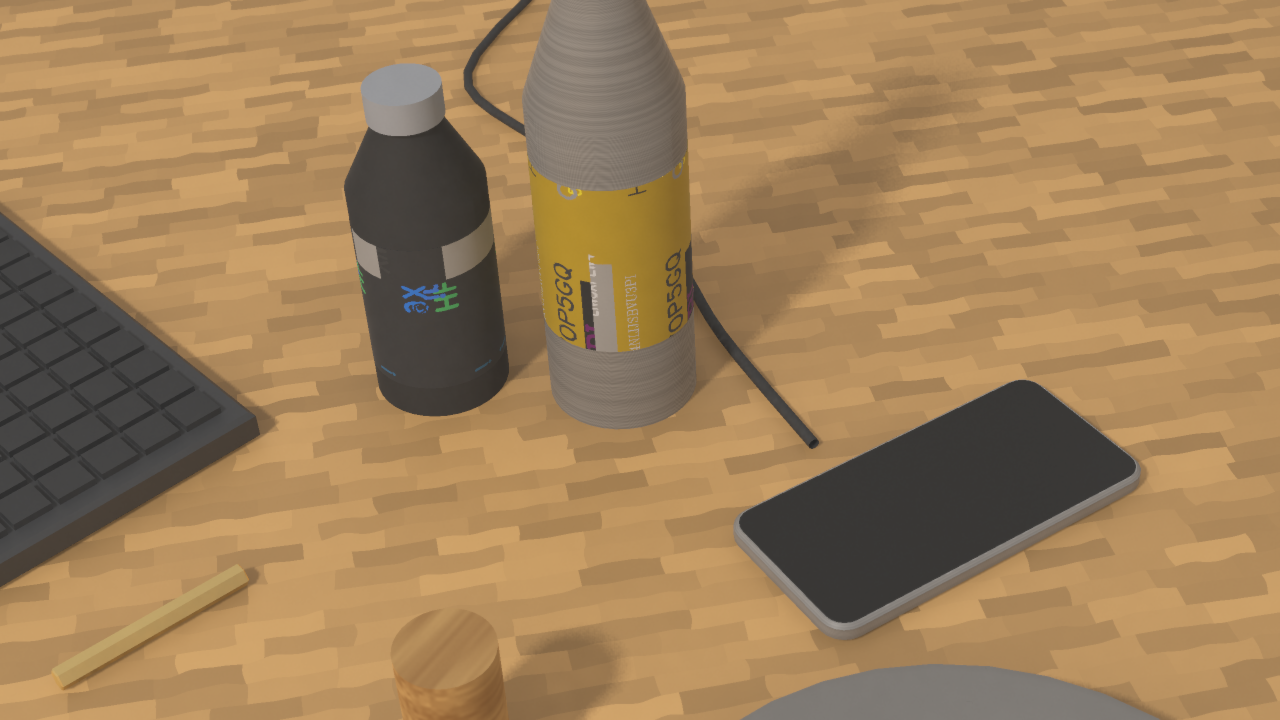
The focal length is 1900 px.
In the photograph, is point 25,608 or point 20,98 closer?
point 25,608

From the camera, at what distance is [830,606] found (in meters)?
0.670

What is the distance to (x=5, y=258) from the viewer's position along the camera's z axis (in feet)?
2.760

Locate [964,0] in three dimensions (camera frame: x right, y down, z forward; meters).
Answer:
(0.172, -0.191, 1.011)

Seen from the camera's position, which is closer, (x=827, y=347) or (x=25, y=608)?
(x=25, y=608)

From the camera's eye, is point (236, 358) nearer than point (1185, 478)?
No

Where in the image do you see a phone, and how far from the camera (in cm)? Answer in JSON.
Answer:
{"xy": [933, 507], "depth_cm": 70.5}

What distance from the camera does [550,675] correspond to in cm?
66.2

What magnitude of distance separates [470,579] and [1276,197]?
415mm

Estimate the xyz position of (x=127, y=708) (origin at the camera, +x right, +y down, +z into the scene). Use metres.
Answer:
(-0.178, 0.121, 0.660)

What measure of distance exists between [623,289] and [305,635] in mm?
172

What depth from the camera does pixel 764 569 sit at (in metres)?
0.692

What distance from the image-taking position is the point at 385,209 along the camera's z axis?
2.329 ft

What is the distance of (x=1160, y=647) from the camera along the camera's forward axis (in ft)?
2.161

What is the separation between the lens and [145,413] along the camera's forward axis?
75.5cm

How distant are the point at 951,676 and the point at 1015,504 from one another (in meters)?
0.102

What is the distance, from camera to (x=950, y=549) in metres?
0.688

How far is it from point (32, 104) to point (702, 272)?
1.236 ft
